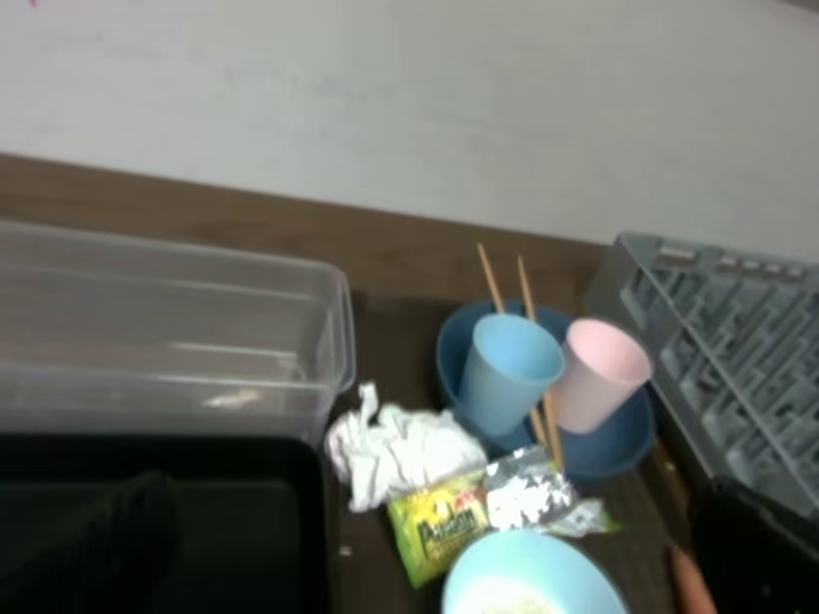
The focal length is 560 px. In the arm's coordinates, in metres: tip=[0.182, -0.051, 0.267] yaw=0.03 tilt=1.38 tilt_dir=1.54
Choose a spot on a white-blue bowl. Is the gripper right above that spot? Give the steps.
White-blue bowl: at (517, 560)
Going straight down, the gripper lands: below the picture
Offset right in the picture ≈ 0.131 m
Offset up in the picture ≈ 0.133 m
Picture right, in the arm's axes = (cos(yaw), sin(yaw)) = (cos(0.03), sin(0.03)) = (1.000, 0.030)
Picture up, in the arm's axes = (-sin(yaw), cos(yaw)) = (-0.030, 1.000)
Move = offset right * picture right + offset up * picture up = 0.131 * (1.000, 0.030) + 0.133 * (-0.030, 1.000) = (0.127, 0.137) m
New position = tip + move = (0.182, -0.051) + (0.127, 0.137) = (0.309, 0.086) m
Length of the move = sqrt(0.127^2 + 0.137^2) = 0.187 m
Lined up (within 0.02 m)? 0.187 >= 0.02, so no
